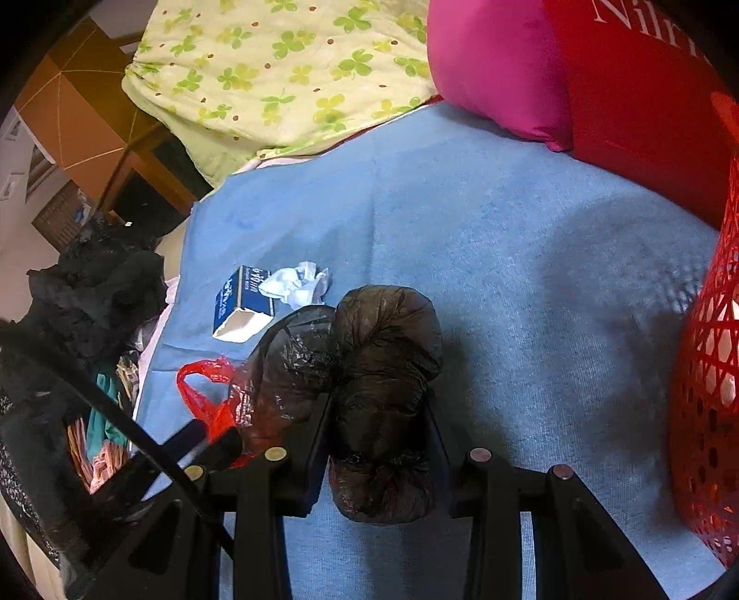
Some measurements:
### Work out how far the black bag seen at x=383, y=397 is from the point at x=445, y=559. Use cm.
10.1 centimeters

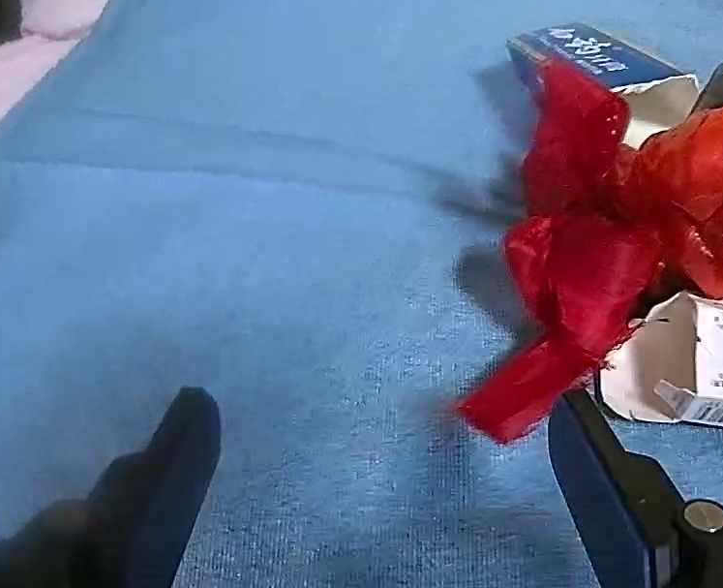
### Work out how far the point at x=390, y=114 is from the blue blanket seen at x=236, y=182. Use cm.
8.9 centimeters

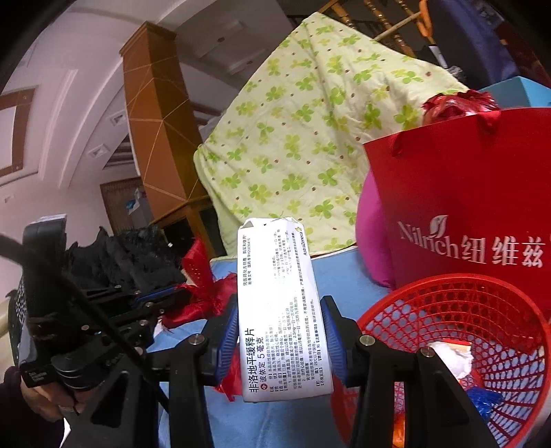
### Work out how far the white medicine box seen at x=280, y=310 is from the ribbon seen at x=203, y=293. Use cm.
10.7 centimeters

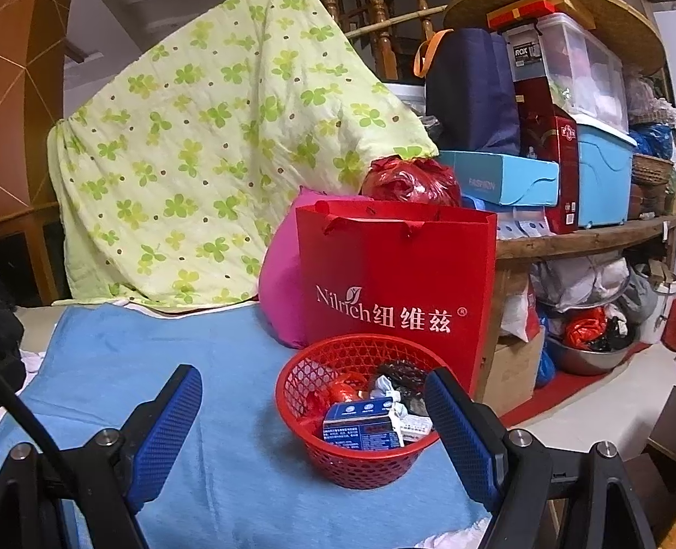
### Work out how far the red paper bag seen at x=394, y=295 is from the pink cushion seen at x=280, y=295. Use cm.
34.9 centimeters

